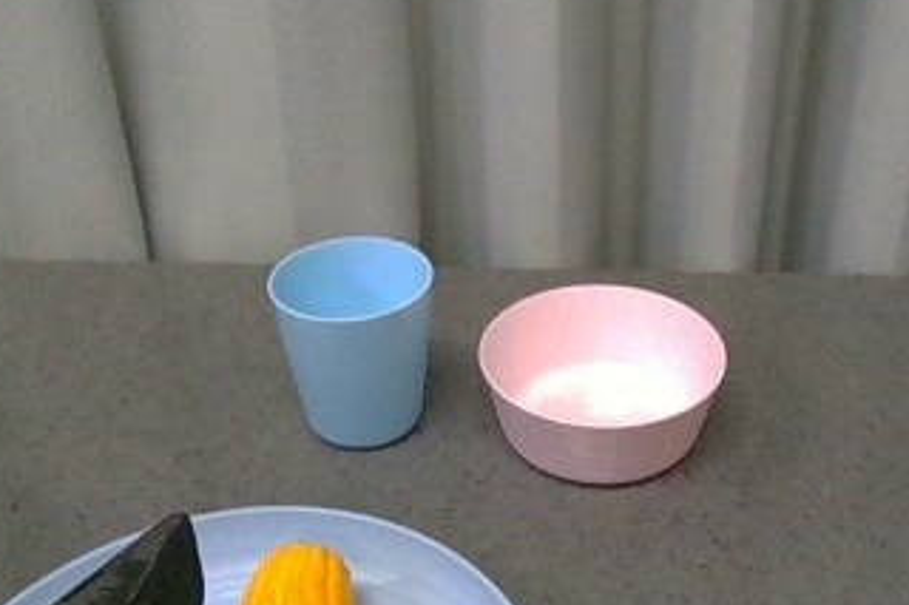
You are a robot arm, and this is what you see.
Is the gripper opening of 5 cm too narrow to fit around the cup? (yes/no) yes
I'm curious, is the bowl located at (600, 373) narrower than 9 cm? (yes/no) no
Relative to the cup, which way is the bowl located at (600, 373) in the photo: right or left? right
